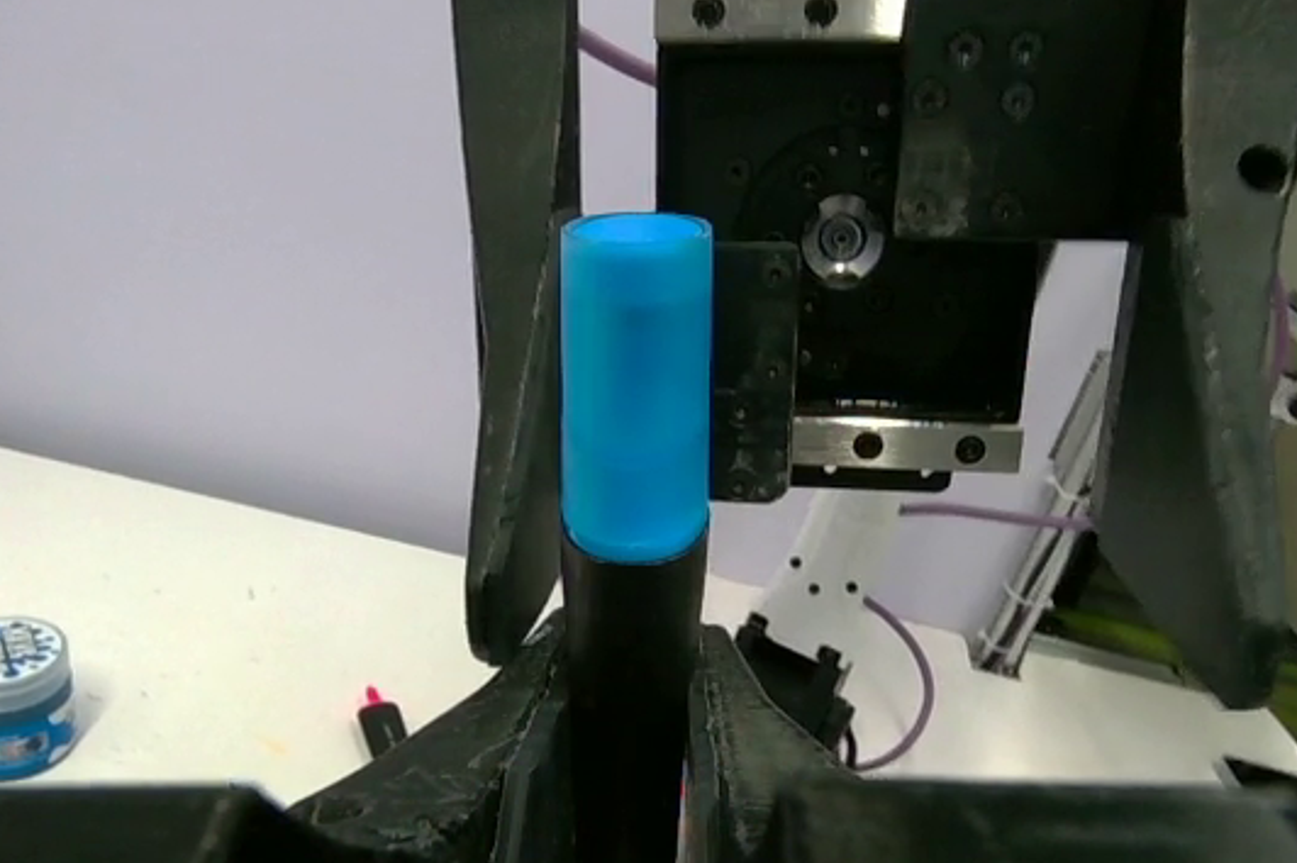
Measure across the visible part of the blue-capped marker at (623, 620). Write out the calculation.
Real size ≈ 1.6 cm
Endpoints: (566, 620), (698, 620)
Size in pixels = 698 - 566 = 132 px
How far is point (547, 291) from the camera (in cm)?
14.2
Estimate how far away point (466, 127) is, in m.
0.156
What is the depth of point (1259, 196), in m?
0.138
